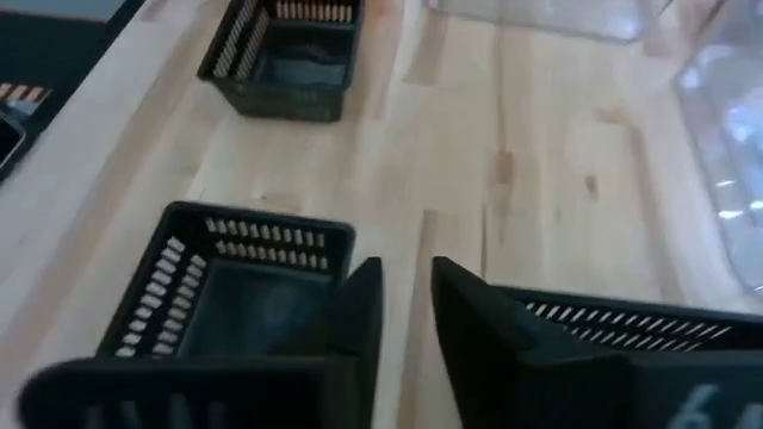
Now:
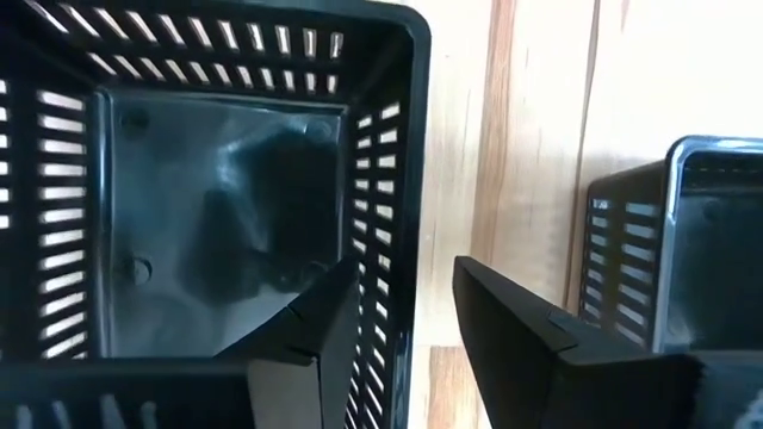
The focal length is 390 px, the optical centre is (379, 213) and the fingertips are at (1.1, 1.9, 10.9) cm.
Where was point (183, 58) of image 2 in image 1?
[256, 245]
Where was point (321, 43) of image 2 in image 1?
[315, 239]
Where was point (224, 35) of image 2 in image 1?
[275, 233]
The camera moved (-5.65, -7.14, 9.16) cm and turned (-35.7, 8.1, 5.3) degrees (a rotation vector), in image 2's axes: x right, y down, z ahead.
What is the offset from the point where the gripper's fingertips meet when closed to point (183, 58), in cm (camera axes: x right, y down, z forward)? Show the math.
In image 1: (256, 245)
Lens distortion: small
With the camera's turn undone = (256, 245) rotated by (35.7, -8.1, -5.3) degrees = (156, -10)
Parallax in y = -10 − 58 = -68 px
Pixels from centre = -10 − 213 = -223 px
Depth = (focal length × move down − pixels from centre × move ahead) ÷ parallax = (390 × (-7.14) − (-223) × 9.16) ÷ (-68) = (-2784.6 − (-2042.68)) ÷ (-68) = -741.92 ÷ (-68) = 10.9 cm
Right of the camera = (x − centre x) × depth ÷ focal length = (183 − 379) × 10.9 ÷ 390 = -5.5 cm
Down from the camera = (y − centre y) × depth ÷ focal length = (58 − 213) × 10.9 ÷ 390 = -4.3 cm
From the fingertips = (right, down, depth) − fingertips = (-5.5, -4.3, 10.9) − (1.1, 1.9, 10.9) = (-6.6, -6.2, 0.0) cm
Between the fingers? no
